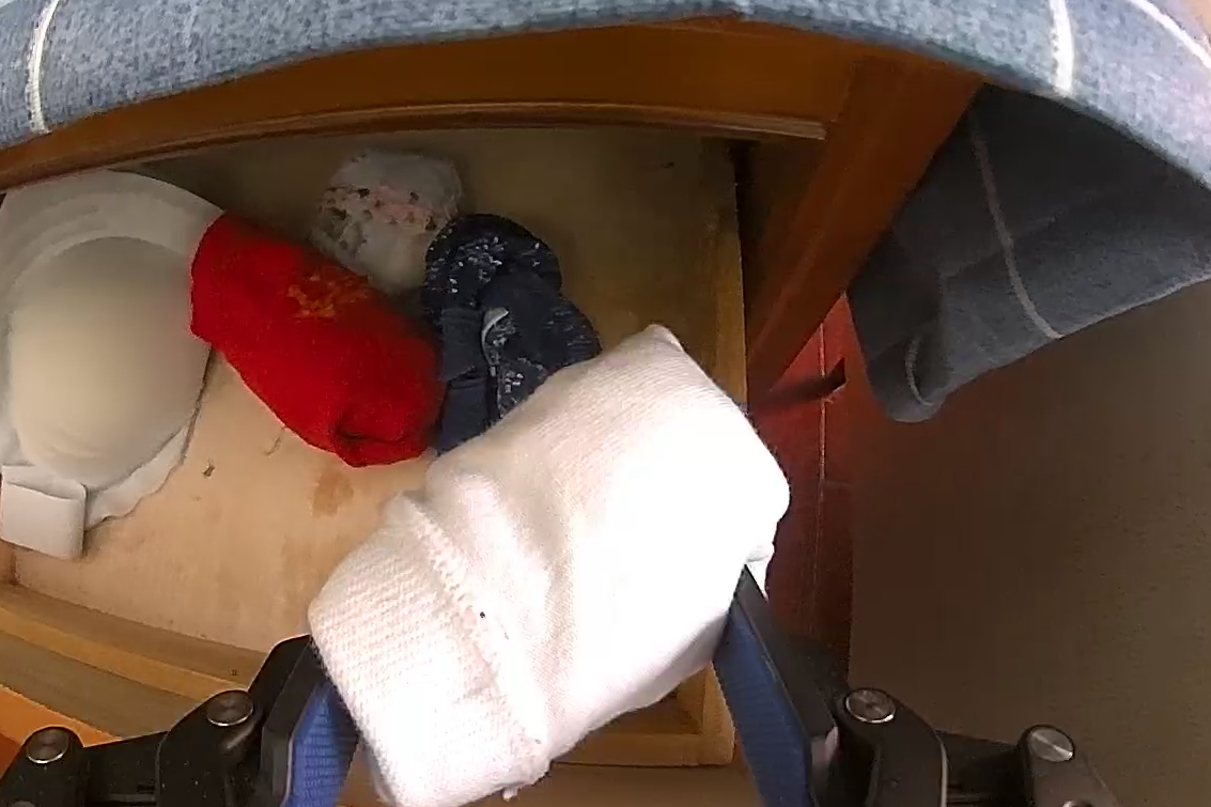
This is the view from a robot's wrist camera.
Prompt: If the red roll at (316,347) slid into the dark blue patterned roll at (508,315), which way would the dark blue patterned roll at (508,315) get knocked from the camera's view, left or right?
Response: Right.

Prompt: If the photo is cropped starting at the upper edge, would the red roll at (316,347) be removed before the white knitted roll at (552,582)?
Response: Yes.

Prompt: If your eyes travel down the frame, which of the red roll at (316,347) or the pale floral roll at (392,203) is the final one they meet?
Response: The red roll.

Prompt: Sliding the camera sideways to get the pale floral roll at (392,203) out of the shot quickest, which way should it move, right or left?
Response: Right.

Prompt: In the camera view, does sliding the white knitted roll at (552,582) away from the red roll at (316,347) mean moving it left or right?
Response: Right.

